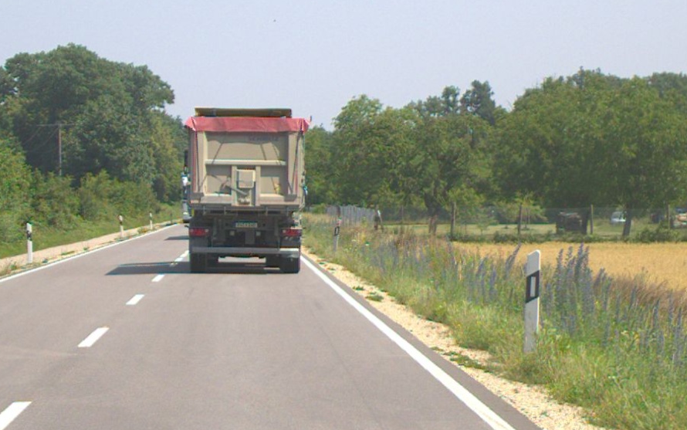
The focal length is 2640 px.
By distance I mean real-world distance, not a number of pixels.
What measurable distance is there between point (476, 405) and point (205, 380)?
3263 mm

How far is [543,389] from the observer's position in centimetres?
2246

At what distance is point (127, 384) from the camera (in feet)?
72.0

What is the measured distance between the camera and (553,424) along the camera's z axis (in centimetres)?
1845

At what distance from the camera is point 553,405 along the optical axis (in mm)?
20604

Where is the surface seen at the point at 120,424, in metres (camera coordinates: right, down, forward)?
(-1.52, 1.42, 17.97)

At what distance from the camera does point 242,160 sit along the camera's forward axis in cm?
5650

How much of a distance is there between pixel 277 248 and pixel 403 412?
3722 centimetres

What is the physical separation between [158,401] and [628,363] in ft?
16.1

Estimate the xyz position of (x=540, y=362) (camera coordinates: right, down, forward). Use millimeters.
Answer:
(1790, 1326, 24027)

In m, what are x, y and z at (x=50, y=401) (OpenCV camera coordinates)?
(-2.21, 1.39, 19.85)

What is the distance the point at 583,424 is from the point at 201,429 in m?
2.95

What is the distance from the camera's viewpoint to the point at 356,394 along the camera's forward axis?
68.9ft

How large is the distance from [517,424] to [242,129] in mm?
38745

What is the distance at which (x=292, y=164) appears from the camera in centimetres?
5655

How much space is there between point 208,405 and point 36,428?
2.18m

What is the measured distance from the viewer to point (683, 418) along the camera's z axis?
17.9 meters

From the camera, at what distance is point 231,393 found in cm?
2102
